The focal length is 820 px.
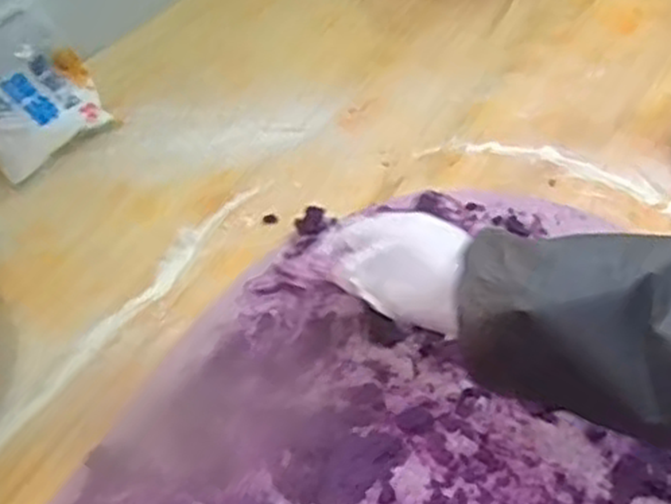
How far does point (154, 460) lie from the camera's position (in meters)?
0.530

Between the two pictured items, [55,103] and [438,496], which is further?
[55,103]

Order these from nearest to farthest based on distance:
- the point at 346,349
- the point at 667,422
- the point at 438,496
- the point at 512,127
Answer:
the point at 667,422, the point at 438,496, the point at 346,349, the point at 512,127

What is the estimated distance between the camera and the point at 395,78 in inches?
32.08

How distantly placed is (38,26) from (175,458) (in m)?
0.385

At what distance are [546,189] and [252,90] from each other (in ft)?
0.920

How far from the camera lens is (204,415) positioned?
55.0 centimetres

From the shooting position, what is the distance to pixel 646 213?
687 millimetres

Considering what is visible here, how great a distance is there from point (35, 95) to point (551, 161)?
44.4cm

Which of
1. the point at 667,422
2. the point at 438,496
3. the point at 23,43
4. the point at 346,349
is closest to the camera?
the point at 667,422

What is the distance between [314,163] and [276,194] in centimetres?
4.7

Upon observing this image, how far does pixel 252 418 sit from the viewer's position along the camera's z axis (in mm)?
551

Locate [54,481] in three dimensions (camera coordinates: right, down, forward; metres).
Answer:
(-0.176, 0.144, 0.516)

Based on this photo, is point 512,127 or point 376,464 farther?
point 512,127

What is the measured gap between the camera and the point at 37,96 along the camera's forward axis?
67.8 centimetres

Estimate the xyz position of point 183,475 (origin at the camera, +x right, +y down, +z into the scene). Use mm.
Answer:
(-97, 143, 526)

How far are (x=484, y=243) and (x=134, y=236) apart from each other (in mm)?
314

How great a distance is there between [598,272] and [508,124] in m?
0.353

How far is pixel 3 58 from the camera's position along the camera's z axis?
0.670 m

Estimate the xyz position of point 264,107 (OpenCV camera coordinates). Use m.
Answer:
(-0.065, -0.133, 0.751)

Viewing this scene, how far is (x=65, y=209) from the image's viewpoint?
2.195 feet

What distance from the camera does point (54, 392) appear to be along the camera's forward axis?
1.836 ft
